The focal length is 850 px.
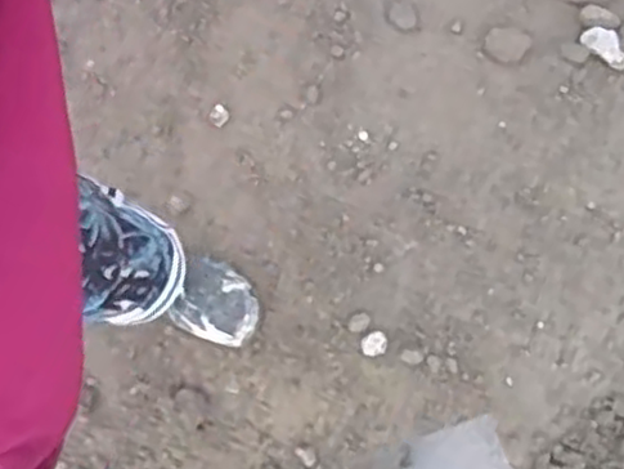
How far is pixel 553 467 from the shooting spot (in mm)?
1264

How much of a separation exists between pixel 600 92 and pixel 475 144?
0.23 m

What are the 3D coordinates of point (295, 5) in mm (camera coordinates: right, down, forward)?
(-29, -395, 1455)

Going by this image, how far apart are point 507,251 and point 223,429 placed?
20.64 inches

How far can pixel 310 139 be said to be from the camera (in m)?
1.41

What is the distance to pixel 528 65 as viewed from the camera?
1440 mm

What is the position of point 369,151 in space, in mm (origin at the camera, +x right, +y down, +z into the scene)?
(95, -137, 1402)

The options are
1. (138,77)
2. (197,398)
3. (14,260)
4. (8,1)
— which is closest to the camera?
(8,1)

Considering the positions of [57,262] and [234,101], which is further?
[234,101]

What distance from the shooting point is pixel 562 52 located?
143.9 centimetres

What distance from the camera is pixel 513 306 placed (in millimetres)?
1341

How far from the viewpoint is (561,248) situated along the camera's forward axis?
1.37 meters

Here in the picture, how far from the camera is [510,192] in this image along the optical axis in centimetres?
138.7

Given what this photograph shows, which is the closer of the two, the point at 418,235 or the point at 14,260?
the point at 14,260

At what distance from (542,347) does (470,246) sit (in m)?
0.19

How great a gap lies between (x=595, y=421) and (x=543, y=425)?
8.0 cm

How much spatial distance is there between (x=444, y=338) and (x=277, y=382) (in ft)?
0.87

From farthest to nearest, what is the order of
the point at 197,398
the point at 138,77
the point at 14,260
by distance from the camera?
the point at 138,77 → the point at 197,398 → the point at 14,260

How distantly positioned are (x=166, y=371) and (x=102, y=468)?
0.555 ft

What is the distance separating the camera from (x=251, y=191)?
54.68 inches

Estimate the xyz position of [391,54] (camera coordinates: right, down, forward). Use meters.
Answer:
(0.136, -0.306, 1.445)

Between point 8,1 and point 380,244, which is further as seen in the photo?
point 380,244

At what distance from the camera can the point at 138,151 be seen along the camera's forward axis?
1.40 meters
